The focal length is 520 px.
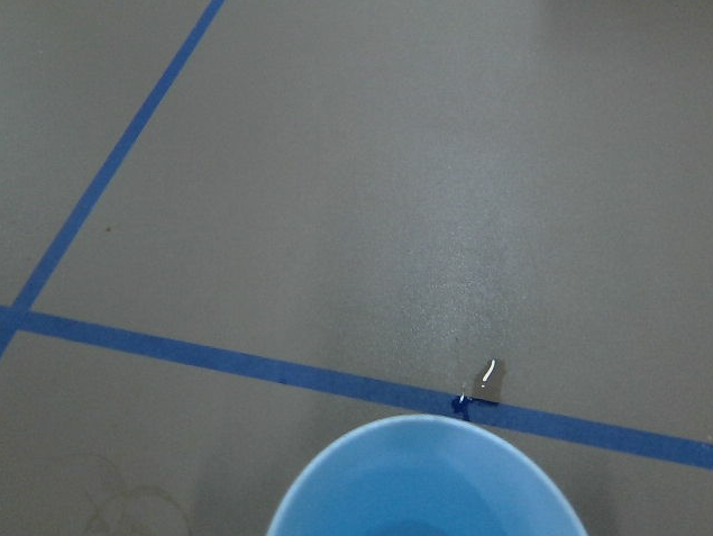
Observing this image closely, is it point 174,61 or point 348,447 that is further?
point 174,61

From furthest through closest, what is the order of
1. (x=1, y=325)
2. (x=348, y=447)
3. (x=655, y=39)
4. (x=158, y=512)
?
1. (x=655, y=39)
2. (x=1, y=325)
3. (x=158, y=512)
4. (x=348, y=447)

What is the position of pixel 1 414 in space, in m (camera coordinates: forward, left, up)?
(0.219, 0.150, -0.062)

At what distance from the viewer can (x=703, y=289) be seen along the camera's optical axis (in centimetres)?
23.6

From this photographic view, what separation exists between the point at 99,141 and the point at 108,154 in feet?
0.045

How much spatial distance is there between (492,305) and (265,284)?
0.348ft

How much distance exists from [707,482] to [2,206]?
35.5cm

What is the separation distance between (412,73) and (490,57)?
2.02 inches

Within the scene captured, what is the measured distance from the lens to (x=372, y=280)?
24.6 centimetres

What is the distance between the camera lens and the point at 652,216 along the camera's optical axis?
25.8cm

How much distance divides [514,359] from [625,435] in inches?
1.98

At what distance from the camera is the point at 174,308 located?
0.242 meters

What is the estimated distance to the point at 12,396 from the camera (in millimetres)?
223

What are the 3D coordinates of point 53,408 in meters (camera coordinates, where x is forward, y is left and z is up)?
(0.219, 0.128, -0.060)

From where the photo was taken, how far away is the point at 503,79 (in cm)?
31.7

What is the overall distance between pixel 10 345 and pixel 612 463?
0.859 feet

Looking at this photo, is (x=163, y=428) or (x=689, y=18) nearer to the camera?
(x=163, y=428)

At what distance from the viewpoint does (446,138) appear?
292 millimetres

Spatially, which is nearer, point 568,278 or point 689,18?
point 568,278

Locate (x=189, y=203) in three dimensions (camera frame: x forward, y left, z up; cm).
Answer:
(27.5, 8.9, 3.4)

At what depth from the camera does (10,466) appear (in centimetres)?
20.7

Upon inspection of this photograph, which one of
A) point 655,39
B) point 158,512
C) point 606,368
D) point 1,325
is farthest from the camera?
point 655,39

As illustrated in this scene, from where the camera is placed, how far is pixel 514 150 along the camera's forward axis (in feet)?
0.937
